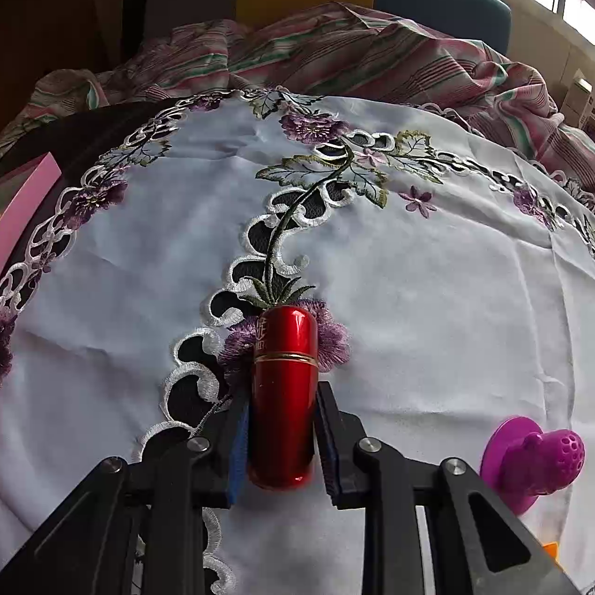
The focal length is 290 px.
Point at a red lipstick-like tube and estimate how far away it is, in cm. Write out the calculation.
Location: (285, 369)
Endpoints: (252, 395), (314, 399)
Apparent size = sqrt((314 - 252)^2 + (399 - 395)^2) = 62 px
Physical size: about 2.3 cm
Distance = focal length * physical size / apparent size = 290 * 2.3 / 62 = 10.8 cm
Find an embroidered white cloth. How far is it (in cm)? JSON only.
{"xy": [482, 297], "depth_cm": 14.4}
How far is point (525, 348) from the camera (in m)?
0.13
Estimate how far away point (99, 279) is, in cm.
14.6
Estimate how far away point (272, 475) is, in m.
0.09
